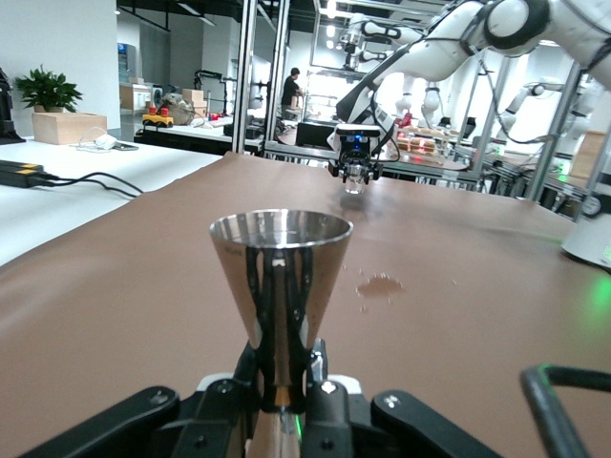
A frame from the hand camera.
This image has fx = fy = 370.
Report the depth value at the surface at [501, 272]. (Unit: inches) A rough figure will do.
27 in
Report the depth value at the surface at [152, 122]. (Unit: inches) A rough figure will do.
81 in
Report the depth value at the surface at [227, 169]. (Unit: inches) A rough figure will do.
47 in
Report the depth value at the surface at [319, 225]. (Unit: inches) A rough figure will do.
5 in
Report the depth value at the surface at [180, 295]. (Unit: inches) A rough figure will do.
18 in
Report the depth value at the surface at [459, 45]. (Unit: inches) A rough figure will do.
33 in
